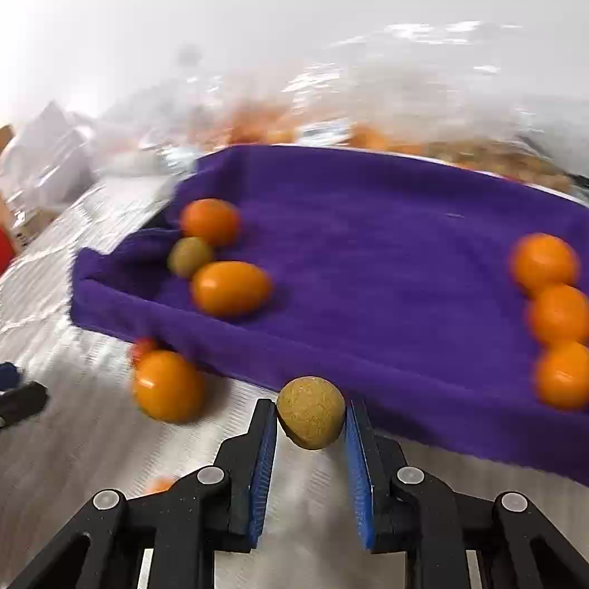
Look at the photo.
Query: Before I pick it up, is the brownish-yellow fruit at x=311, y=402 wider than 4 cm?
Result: No.
